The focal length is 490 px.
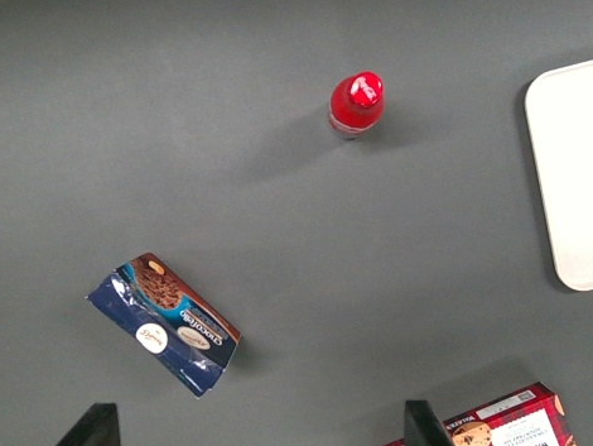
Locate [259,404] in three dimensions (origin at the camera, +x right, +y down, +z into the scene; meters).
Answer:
(-0.046, 0.223, 0.590)

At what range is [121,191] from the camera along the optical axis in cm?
56.2

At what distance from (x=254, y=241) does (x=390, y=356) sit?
0.216 m

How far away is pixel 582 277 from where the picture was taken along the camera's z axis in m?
0.581

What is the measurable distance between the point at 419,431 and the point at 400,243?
18.05 inches

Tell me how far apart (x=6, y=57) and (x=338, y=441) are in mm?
592

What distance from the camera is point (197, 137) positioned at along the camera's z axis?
55.9 centimetres

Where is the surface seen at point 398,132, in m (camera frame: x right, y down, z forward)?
(0.115, -0.103, 0.561)

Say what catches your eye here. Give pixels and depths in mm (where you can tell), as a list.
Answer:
- cookie box [164, 324]: 475 mm
- red bottle [356, 102]

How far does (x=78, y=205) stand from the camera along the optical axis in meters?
0.562

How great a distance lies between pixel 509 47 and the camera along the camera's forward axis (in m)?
0.556

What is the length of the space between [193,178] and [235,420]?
297 mm

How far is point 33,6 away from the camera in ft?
1.787

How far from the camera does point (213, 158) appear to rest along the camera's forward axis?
0.562 metres

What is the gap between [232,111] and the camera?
1.830 ft
